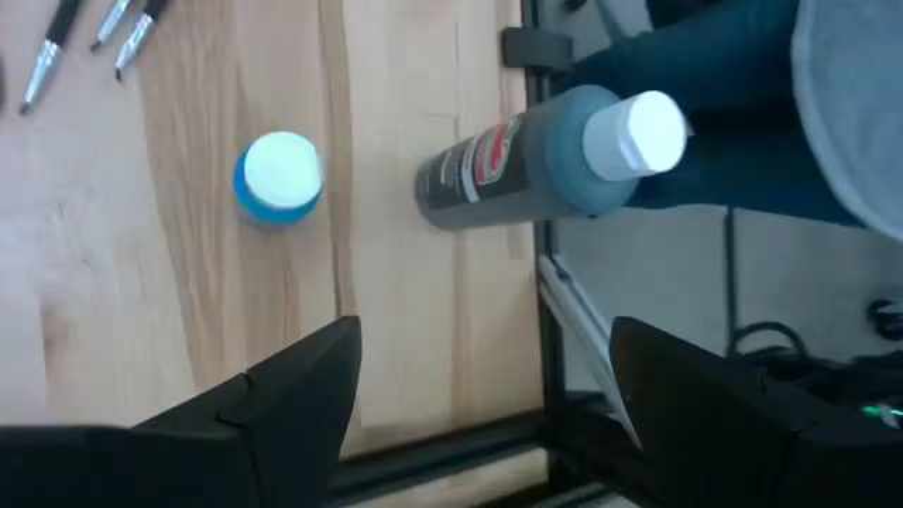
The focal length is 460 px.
Two claims: the small blue bottle at (280, 178) is to the left of the white cap at (635, 136), or the small blue bottle at (280, 178) is to the right of the white cap at (635, 136), from the camera's view. Which direction appears in the false claim: left or right?
A: left
B: right
B

Viewing this photo upside down, on which side of the white cap at (635, 136) does the small blue bottle at (280, 178) appear: right or left?
A: right
B: left
A

